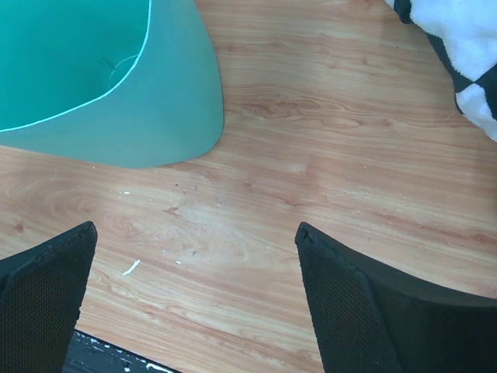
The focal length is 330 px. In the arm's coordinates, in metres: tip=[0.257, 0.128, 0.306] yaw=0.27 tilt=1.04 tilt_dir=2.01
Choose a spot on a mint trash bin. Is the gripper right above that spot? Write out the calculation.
Mint trash bin: at (79, 79)
Where the gripper would land: (266, 233)
Error right in the picture ≈ -0.233 m
Error up in the picture ≈ 0.200 m
Picture right, in the arm's axes = (cos(yaw), sin(yaw)) = (cos(0.27), sin(0.27)) = (0.964, 0.267)
Picture up, in the arm's axes = (-sin(yaw), cos(yaw)) = (-0.267, 0.964)
Move = error right × picture right + error up × picture up = -0.233 × (0.964, 0.267) + 0.200 × (-0.267, 0.964) = (-0.278, 0.131) m
Goal = tip + move = (0.257, 0.128) + (-0.278, 0.131) = (-0.021, 0.259) m
Length of the move = √((-0.278)² + 0.131²) = 0.307 m
Lined up (within 0.02 m)? 0.307 ≥ 0.02, so no
